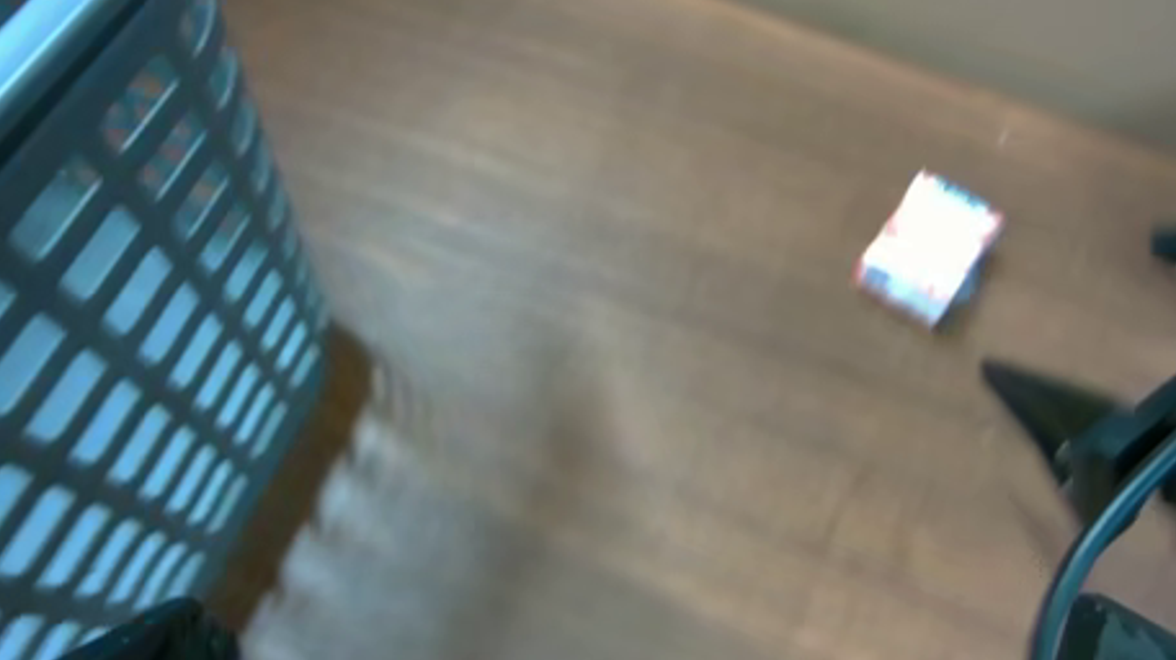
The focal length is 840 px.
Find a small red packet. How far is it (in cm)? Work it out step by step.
Location: (924, 256)
Opposite edges: (898, 309), (962, 188)
Apparent size = √((962 - 898)² + (309 - 188)²) = 137 px
True size ≈ 7.8 cm
Distance from the camera = focal length · true size / apparent size = 840 · 7.8 / 137 = 47.8 cm
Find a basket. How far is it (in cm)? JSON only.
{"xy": [68, 308], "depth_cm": 22.3}
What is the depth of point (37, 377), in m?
0.220
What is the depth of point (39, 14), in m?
0.174
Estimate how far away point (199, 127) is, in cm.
25.3
